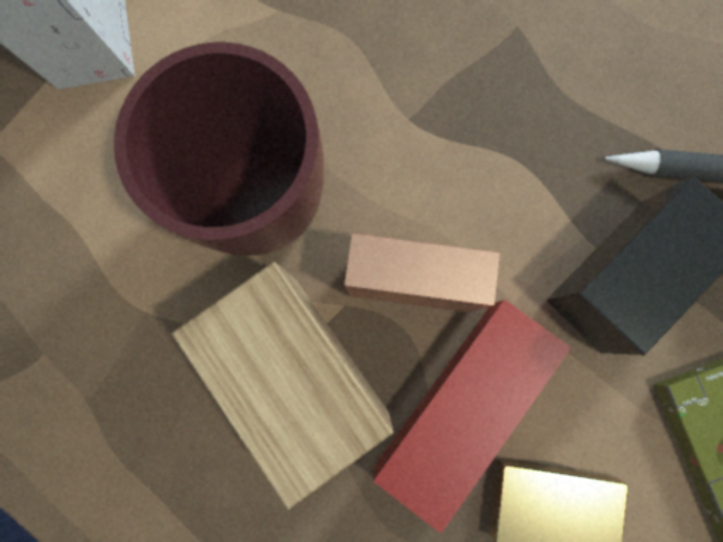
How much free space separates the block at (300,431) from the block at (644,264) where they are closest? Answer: 9.7 cm
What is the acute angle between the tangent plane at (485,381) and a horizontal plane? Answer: 0°
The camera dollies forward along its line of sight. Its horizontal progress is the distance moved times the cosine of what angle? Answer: 83°
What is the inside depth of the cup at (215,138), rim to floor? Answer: 8.7 cm
